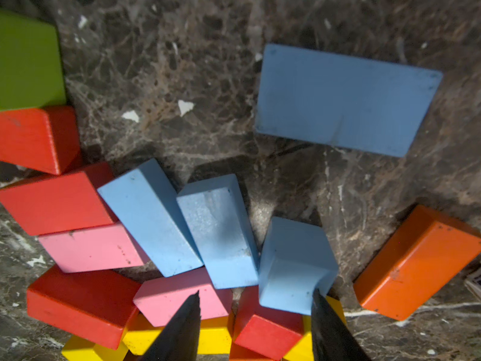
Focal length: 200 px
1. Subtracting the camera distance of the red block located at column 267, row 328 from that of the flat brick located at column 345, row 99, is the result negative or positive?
Negative
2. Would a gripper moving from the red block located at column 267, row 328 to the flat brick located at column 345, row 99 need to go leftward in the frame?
No
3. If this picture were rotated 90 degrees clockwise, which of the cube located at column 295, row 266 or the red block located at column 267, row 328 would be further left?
The red block
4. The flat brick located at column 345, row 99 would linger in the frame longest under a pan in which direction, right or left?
Right
